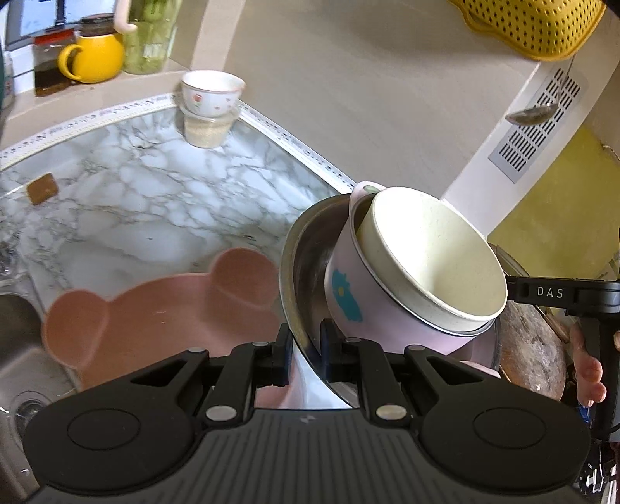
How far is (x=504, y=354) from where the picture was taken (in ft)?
1.090

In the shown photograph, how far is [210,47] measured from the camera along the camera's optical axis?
42.7cm

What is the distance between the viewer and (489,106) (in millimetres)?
273

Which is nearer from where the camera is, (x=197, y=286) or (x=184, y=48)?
(x=197, y=286)

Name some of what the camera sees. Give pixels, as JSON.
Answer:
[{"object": "steel bowl", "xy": [306, 256]}]

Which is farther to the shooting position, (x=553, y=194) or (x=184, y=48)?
(x=553, y=194)

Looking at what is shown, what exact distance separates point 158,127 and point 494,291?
57.3 cm

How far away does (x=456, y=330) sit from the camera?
0.129m

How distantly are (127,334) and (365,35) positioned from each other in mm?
461

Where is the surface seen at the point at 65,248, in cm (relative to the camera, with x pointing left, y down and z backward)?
(29.2, -1.4, -26.3)

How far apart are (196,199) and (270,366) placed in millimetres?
356

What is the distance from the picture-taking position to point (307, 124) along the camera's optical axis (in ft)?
1.469

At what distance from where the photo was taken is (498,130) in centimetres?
45.0

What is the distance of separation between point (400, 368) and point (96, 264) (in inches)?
12.95

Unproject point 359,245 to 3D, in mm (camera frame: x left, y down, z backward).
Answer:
(-27, -7, -148)

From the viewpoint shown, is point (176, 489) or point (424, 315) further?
point (424, 315)

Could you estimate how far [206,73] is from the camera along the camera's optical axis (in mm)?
435

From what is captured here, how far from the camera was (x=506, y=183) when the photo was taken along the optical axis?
0.491 metres
